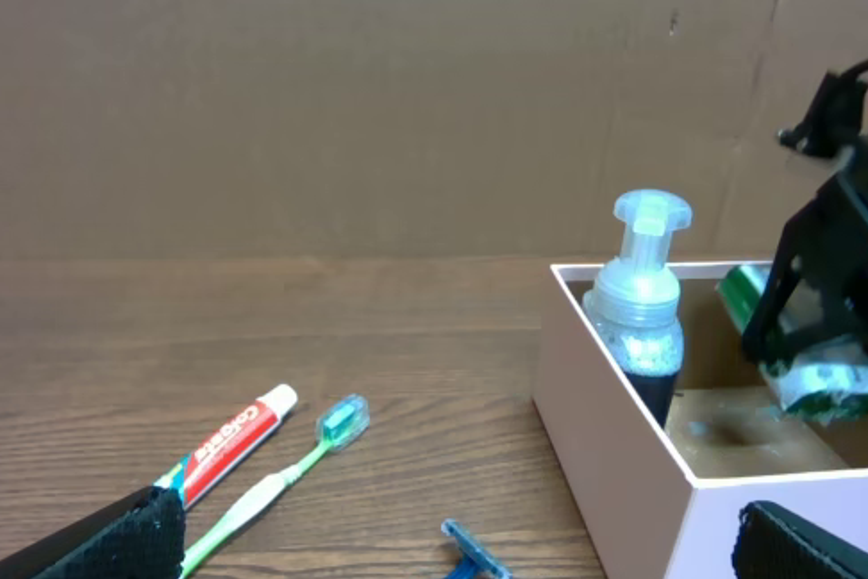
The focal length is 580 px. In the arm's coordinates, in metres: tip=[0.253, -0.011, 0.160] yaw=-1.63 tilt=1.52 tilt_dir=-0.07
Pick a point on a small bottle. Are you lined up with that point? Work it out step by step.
Small bottle: pixel (631, 299)
Where the gripper would land if lowered straight down: below the image
Error right in the image ≈ 0.086 m
Error up in the image ≈ 0.180 m
Image right, in the arm's axes = (cos(yaw), sin(yaw)) = (cos(-1.63), sin(-1.63)) = (-0.059, -0.998)
Image up, in the arm's axes = (-sin(yaw), cos(yaw)) = (0.998, -0.059)
Move = error right · image right + error up · image up = 0.086 · (-0.059, -0.998) + 0.180 · (0.998, -0.059) = (0.175, -0.096) m
New position = tip + move = (0.253, -0.011) + (0.175, -0.096) = (0.428, -0.107) m
Distance to move = √(0.175² + (-0.096)²) = 0.200 m
Lined up (within 0.02 m)? 0.200 ≥ 0.02, so no
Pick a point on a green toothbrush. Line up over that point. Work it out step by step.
Green toothbrush: pixel (342, 422)
Where the gripper would land if lowered straight down: below the image
Error right in the image ≈ -0.061 m
Error up in the image ≈ 0.210 m
Image right, in the arm's axes = (cos(yaw), sin(yaw)) = (cos(-1.63), sin(-1.63)) = (-0.059, -0.998)
Image up, in the arm's axes = (-sin(yaw), cos(yaw)) = (0.998, -0.059)
Move = error right · image right + error up · image up = -0.061 · (-0.059, -0.998) + 0.210 · (0.998, -0.059) = (0.213, 0.048) m
New position = tip + move = (0.253, -0.011) + (0.213, 0.048) = (0.466, 0.037) m
Distance to move = √(0.213² + 0.048²) = 0.218 m
Already lined up (within 0.02 m)? 0.218 ≥ 0.02, so no
